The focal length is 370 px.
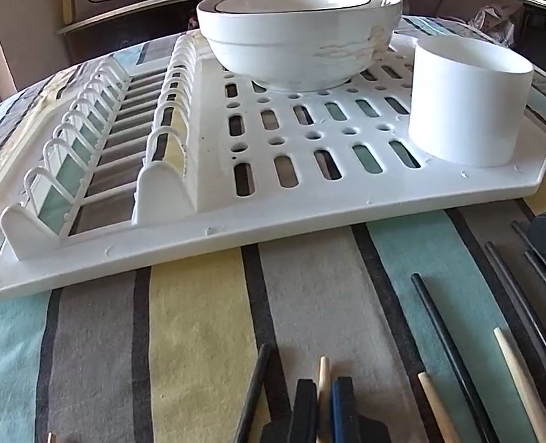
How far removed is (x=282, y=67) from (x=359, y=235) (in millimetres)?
135

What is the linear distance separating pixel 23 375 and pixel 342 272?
15.6 centimetres

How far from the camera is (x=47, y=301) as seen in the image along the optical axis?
16.3 cm

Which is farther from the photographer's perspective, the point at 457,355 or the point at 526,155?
the point at 526,155

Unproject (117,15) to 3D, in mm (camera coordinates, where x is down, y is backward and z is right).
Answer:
(-695, -1013, -521)

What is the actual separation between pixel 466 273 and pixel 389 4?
20.6 cm

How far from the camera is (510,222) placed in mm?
171

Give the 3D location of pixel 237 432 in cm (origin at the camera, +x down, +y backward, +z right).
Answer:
(7.0, -11.1, -1.4)

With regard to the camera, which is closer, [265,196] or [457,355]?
[457,355]

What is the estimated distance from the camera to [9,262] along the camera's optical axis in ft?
0.56

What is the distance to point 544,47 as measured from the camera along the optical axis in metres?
1.12

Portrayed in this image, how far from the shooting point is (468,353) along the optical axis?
122 mm

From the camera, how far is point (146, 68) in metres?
0.36

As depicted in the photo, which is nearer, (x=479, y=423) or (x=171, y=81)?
(x=479, y=423)

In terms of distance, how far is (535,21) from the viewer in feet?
3.75

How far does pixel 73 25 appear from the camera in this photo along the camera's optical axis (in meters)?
1.01

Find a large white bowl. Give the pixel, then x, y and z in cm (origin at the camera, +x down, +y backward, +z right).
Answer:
(297, 35), at (-11.8, -21.3, 1.2)

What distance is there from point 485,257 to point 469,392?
0.235 feet
